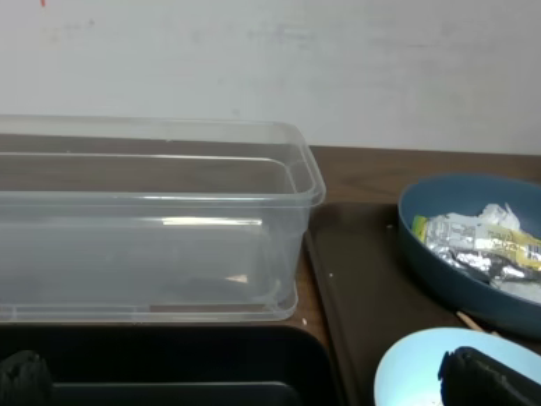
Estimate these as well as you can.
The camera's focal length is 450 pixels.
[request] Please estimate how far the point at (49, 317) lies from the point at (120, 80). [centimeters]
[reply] roughly 35.2 centimeters
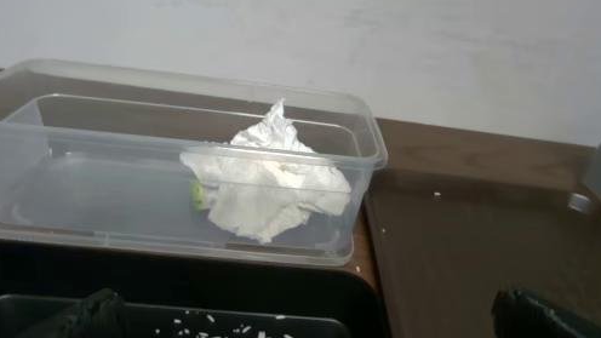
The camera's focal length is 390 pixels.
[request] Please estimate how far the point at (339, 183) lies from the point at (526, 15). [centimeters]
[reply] roughly 42.1 centimeters
